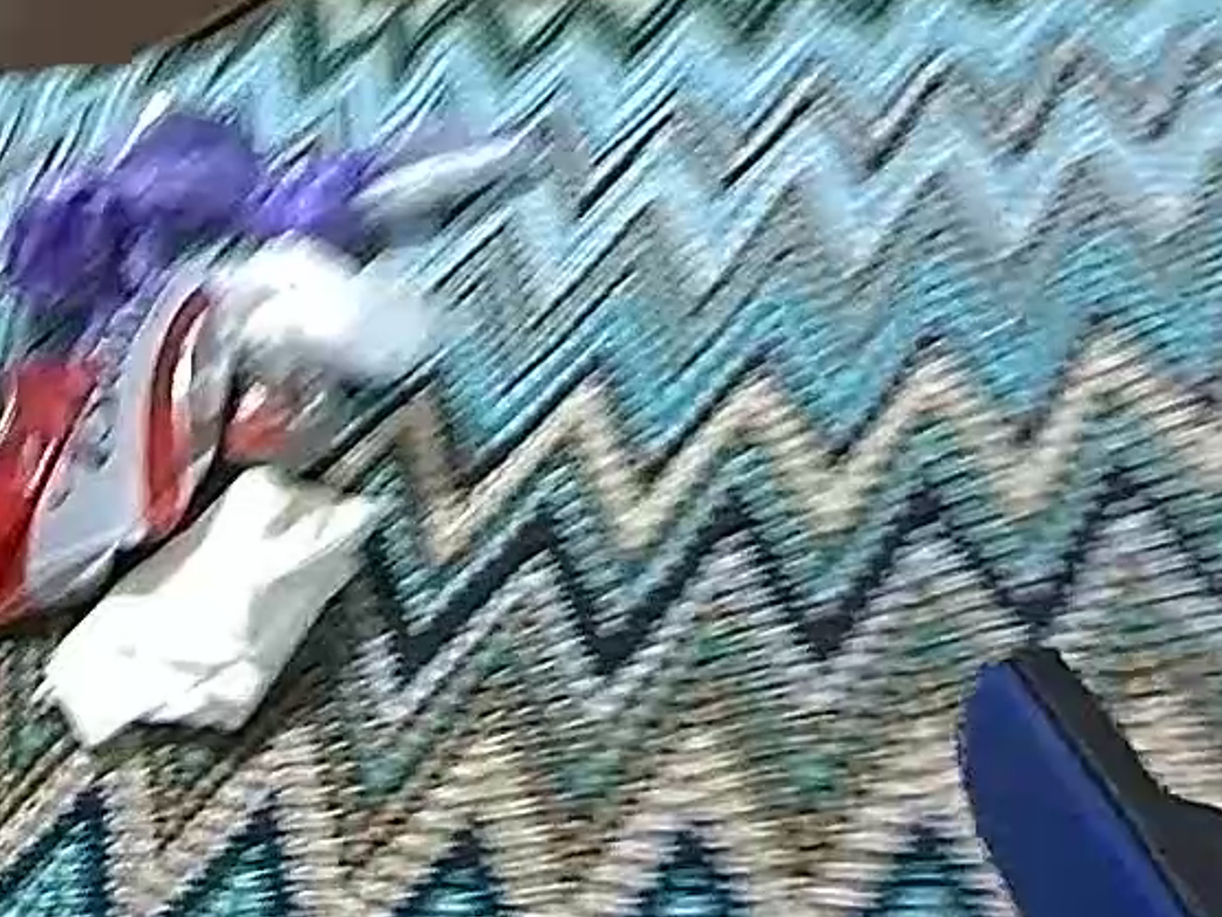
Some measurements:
Range to the cloth seen at (196, 632)? Answer: 11.0 inches
Whats the length of the cloth seen at (196, 632) Answer: 3.1 inches
